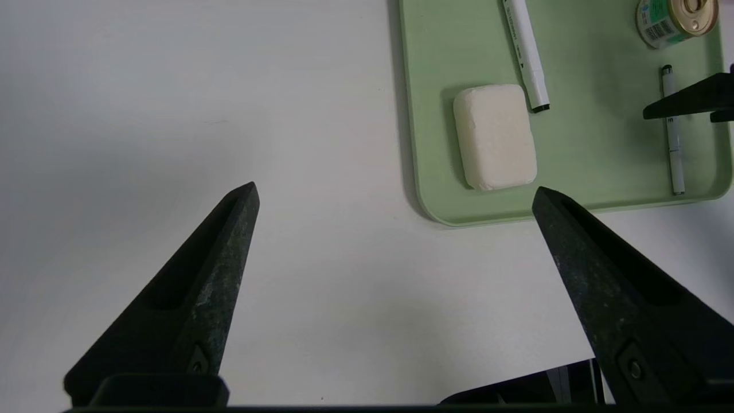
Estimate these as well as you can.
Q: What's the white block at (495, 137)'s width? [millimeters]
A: 63 mm
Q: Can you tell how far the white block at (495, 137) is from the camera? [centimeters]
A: 30.0 cm
